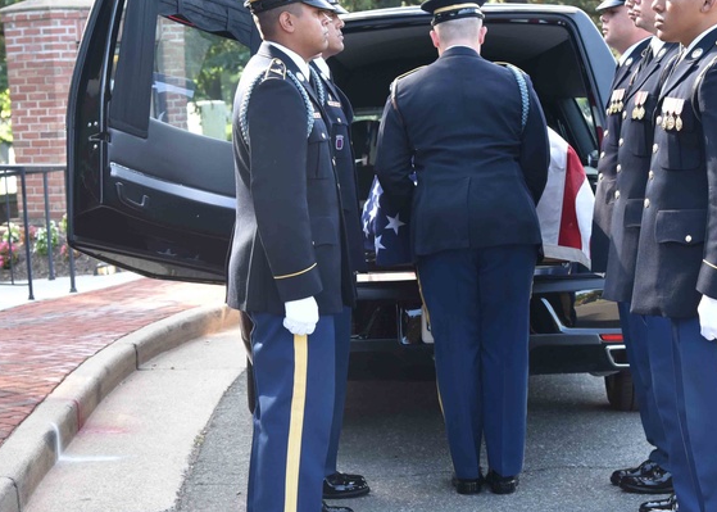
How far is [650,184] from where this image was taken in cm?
399

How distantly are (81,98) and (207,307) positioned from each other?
445cm

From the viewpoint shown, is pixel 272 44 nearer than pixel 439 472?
Yes

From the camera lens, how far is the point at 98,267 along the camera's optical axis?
1336 cm

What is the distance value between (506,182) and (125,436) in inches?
89.9

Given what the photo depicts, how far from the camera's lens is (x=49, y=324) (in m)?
9.30

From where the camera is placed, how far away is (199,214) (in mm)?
5671

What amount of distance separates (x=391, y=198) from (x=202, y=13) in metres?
1.16

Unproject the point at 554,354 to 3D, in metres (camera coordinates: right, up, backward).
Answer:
(0.80, -0.40, -5.68)

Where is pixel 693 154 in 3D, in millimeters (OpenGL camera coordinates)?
(926, 281, -3852)

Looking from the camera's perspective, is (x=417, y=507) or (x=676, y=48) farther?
(x=417, y=507)

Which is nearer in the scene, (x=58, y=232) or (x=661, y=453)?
(x=661, y=453)

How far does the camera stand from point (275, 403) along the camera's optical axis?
4.34 metres

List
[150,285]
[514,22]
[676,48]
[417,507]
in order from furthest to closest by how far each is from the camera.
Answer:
[150,285] → [514,22] → [417,507] → [676,48]

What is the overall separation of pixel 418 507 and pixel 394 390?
2.40 m

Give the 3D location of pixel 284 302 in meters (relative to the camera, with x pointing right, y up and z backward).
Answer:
(-0.23, -0.14, -4.28)

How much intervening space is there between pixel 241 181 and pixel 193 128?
5.06 feet

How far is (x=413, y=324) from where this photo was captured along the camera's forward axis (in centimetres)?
568

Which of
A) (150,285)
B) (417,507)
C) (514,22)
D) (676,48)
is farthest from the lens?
(150,285)

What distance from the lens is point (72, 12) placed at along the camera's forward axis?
14.2 m

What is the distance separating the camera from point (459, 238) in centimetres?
516

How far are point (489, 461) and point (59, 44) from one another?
9883 millimetres

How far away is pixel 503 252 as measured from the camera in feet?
17.2
